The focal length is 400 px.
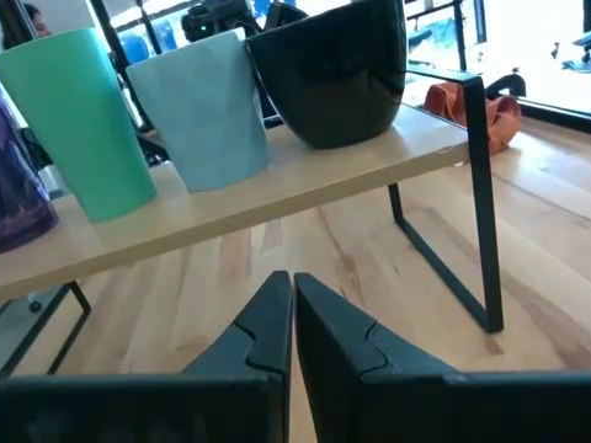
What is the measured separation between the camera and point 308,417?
26.4 cm

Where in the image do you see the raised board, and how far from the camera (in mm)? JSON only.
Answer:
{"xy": [241, 203], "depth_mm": 253}

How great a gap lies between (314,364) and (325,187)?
6.44 inches

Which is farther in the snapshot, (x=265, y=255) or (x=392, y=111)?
(x=265, y=255)

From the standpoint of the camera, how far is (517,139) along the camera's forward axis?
22.18 inches

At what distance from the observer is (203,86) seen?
9.93 inches

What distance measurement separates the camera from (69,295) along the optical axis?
582 millimetres

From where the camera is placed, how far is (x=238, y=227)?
0.799 ft

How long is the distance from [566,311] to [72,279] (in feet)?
1.09

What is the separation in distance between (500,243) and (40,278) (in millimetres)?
372

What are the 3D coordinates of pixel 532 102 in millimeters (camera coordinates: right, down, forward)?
(372, -187, 658)

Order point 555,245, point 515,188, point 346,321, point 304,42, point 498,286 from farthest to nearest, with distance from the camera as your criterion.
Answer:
1. point 515,188
2. point 555,245
3. point 498,286
4. point 304,42
5. point 346,321

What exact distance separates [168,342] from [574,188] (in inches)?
17.25

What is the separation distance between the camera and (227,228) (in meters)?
0.24

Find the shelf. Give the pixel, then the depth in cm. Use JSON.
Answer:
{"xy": [289, 190], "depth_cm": 24.9}

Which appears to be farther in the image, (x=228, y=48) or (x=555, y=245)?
(x=555, y=245)

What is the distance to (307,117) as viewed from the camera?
0.912ft

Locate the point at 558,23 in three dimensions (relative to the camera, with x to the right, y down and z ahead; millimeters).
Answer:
(1332, -1006, 2134)

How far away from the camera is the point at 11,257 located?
0.959 ft
